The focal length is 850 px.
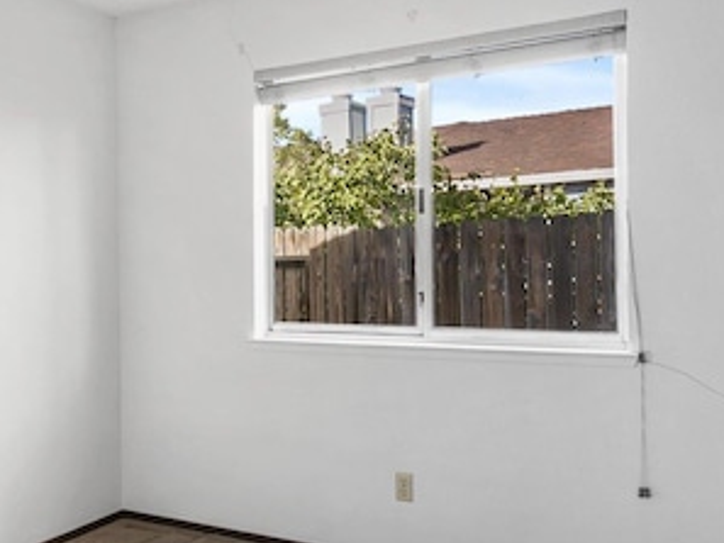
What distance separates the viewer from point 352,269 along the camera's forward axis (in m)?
3.90

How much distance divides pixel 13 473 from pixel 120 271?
1.16m

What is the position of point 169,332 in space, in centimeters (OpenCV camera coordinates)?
(-96, 30, 412)

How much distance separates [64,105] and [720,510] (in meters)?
3.16

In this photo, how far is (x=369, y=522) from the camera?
368 centimetres

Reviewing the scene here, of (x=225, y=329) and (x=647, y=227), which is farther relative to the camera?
(x=225, y=329)

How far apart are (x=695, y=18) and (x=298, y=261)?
1.87 m

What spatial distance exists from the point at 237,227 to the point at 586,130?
1564mm

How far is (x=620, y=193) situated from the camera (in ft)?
11.0

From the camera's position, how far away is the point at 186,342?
13.4ft

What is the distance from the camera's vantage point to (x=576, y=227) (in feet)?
11.3

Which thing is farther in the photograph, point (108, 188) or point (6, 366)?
point (108, 188)

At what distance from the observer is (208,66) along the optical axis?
13.2 ft

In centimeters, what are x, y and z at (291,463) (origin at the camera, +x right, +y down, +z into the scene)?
(-33, 87, 384)

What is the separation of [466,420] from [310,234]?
3.69 ft

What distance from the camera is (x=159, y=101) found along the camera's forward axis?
13.5 ft

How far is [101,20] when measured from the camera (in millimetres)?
4140

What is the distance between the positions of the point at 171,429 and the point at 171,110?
158cm

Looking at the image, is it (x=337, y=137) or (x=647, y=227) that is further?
(x=337, y=137)

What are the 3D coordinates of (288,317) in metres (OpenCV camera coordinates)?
(-0.36, 0.22, 4.03)

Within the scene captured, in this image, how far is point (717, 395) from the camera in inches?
123
